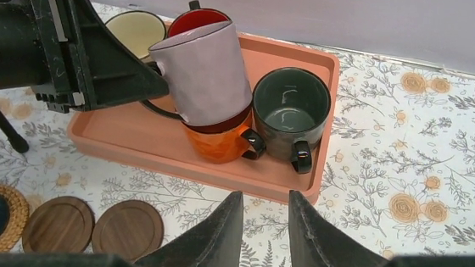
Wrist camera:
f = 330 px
<question>Horizontally, is the gripper to the left or right of the dark brown coaster at pixel (129, 231) in the frame?</question>
<answer>Right</answer>
<question>Which way must the dark brown coaster at pixel (129, 231) move to reach the tan coaster at pixel (18, 204), left or right?</question>
<answer>Left</answer>
<question>Which vertical direction in the frame gets the dark brown coaster at pixel (129, 231) over to the pink tray at pixel (131, 135)?</question>
<answer>Up</answer>
